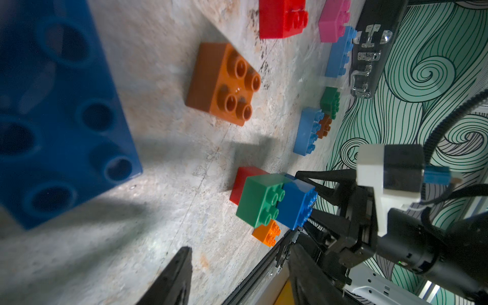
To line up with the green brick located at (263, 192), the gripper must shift right.
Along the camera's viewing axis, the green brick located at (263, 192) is 128 millimeters out.
